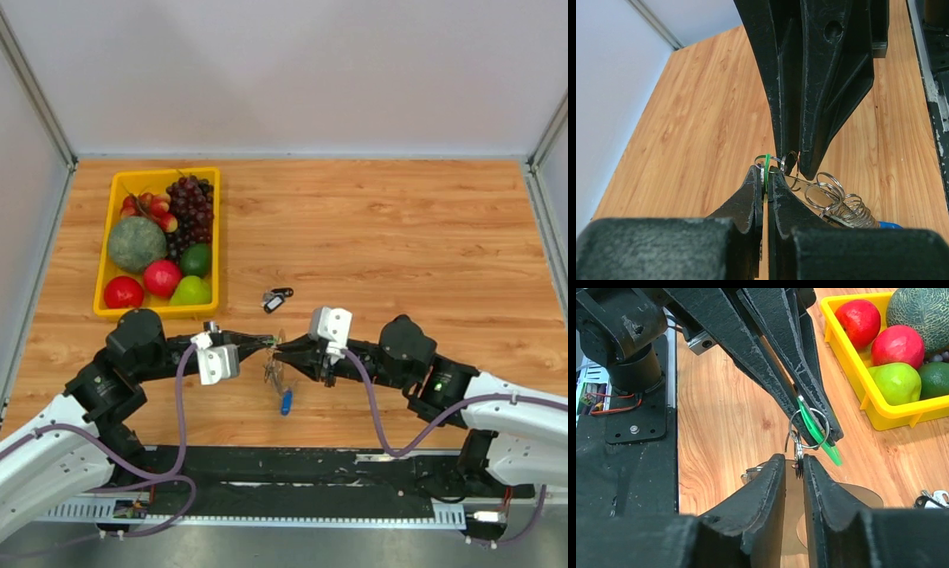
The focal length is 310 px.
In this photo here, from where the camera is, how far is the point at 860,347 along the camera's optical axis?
0.47 m

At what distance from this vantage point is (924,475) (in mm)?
371

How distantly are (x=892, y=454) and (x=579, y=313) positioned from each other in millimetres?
390

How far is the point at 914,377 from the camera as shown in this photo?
1.231 feet

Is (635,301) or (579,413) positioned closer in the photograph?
(635,301)

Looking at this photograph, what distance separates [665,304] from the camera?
14.5 cm

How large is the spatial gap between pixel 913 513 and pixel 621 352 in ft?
1.17

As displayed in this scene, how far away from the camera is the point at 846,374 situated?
464mm

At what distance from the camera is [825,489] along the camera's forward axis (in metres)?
0.10

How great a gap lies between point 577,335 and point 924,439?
54.8cm

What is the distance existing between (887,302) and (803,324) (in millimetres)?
414

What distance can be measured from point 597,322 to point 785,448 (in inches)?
9.67

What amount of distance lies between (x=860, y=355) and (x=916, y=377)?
0.13m

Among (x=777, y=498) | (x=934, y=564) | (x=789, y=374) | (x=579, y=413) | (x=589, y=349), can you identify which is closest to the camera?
(x=934, y=564)

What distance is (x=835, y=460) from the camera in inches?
5.82

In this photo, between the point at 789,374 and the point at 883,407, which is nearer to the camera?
the point at 789,374

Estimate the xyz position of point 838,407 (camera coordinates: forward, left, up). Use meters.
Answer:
(0.434, -0.111, 0.029)

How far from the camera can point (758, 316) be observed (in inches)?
4.77

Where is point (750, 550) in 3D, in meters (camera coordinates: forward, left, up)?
(0.059, 0.002, -0.023)

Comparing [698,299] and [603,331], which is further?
[603,331]

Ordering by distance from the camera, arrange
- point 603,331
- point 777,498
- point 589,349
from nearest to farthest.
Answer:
point 777,498 < point 603,331 < point 589,349

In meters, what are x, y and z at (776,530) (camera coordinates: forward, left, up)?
(0.105, -0.005, -0.035)

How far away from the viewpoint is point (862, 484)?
0.36 m
